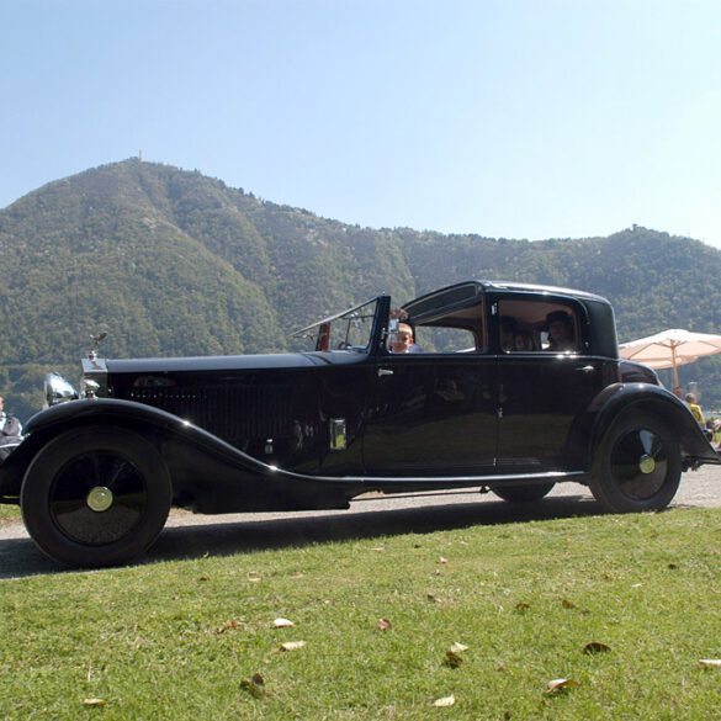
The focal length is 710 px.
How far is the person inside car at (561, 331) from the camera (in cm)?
605.5
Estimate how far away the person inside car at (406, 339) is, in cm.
546.9
